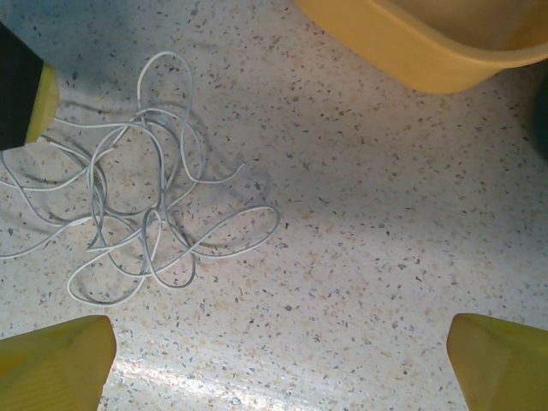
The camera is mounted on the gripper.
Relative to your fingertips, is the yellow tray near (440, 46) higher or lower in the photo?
higher
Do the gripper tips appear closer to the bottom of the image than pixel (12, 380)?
no
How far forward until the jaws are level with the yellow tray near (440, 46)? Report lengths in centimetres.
8.4
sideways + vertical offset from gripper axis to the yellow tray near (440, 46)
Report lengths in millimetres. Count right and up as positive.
+66, +72
